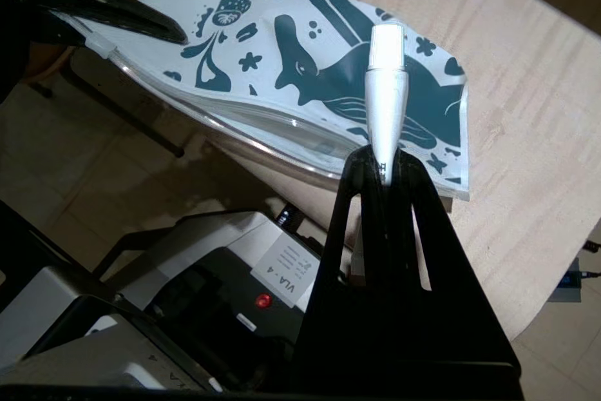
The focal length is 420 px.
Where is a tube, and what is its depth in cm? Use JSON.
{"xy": [386, 84], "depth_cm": 11.2}
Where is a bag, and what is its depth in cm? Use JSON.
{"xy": [294, 64], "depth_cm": 22.2}
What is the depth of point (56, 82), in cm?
112.6
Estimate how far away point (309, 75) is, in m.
0.22
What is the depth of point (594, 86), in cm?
27.6
